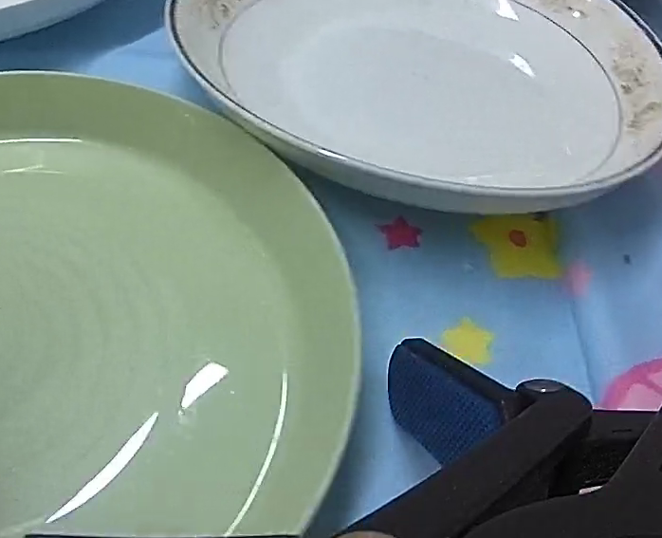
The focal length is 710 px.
Check whether the distance from the camera to point (467,83) exceeds 20 centimetres. yes
At which pixel can you see the green plate, and how far away, in centimetres? (Use "unknown" if it's out of view.) (52,315), 15.9 centimetres
Where in the image do you see a deep gold-rimmed plate, and how far from the camera (in centimetres)? (Use "unknown" if it's out of view.) (421,59), 25.3 centimetres
